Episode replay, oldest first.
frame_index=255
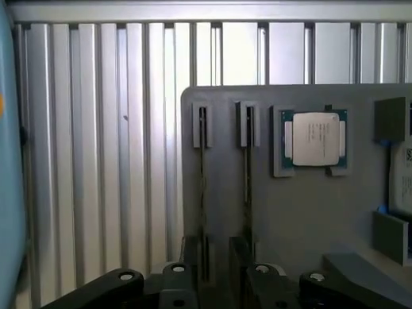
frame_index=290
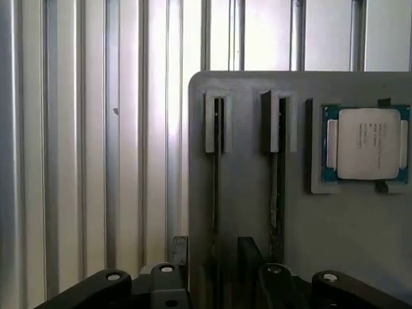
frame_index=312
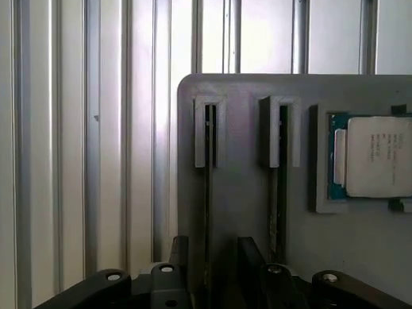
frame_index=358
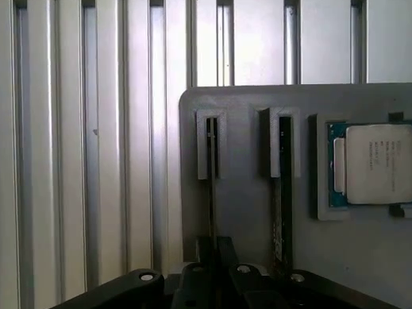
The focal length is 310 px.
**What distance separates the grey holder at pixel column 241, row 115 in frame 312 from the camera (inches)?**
6.9

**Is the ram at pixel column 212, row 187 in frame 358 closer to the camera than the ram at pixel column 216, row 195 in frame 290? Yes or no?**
yes

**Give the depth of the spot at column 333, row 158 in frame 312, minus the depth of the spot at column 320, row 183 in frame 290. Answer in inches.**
-1.0

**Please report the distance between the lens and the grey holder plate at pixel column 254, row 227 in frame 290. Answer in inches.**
7.9

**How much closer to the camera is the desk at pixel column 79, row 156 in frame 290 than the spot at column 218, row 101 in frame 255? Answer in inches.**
2.2

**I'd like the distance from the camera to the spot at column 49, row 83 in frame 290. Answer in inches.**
7.9

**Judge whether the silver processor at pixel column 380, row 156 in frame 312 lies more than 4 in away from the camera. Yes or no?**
yes

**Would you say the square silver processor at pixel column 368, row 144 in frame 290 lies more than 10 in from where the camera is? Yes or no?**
no

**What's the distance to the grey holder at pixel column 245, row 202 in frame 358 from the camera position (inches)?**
7.0

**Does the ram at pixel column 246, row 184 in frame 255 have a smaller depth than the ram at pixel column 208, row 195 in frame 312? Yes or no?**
no

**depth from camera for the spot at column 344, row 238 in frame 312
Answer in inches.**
7.1

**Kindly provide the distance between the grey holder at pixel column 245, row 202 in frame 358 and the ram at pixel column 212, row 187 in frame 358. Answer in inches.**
1.1

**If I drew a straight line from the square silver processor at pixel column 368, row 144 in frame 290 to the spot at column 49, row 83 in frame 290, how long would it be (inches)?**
8.0

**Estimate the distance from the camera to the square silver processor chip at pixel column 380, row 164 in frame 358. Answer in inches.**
6.6

